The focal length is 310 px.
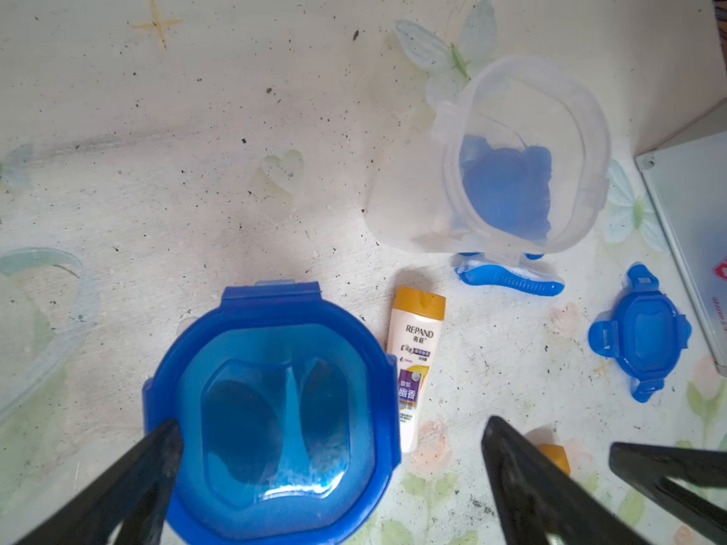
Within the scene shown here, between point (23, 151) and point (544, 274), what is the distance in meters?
0.431

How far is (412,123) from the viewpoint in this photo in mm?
275

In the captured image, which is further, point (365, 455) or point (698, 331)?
point (698, 331)

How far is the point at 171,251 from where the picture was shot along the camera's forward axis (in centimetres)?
21.9

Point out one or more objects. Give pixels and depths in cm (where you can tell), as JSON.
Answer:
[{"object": "open clear cup", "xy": [523, 156]}, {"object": "blue toothbrush", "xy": [509, 280], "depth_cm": 29.4}, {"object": "blue four-tab lid", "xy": [273, 410]}]

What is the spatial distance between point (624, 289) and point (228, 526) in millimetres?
404

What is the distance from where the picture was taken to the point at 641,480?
14.3 centimetres

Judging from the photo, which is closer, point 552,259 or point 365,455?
point 365,455

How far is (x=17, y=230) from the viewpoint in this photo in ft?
0.621

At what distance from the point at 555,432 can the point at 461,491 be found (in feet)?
0.362

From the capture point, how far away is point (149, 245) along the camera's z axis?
0.702 ft

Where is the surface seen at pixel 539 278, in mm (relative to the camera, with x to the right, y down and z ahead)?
(160, 4, 299)

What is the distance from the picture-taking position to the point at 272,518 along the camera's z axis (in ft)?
0.341

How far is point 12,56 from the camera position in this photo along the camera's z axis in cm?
18.7

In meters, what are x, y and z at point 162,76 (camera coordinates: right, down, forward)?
(-0.153, -0.140, 0.215)

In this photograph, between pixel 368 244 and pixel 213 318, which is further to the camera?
pixel 368 244

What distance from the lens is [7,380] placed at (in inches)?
7.44

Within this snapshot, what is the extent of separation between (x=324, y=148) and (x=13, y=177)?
22.2cm
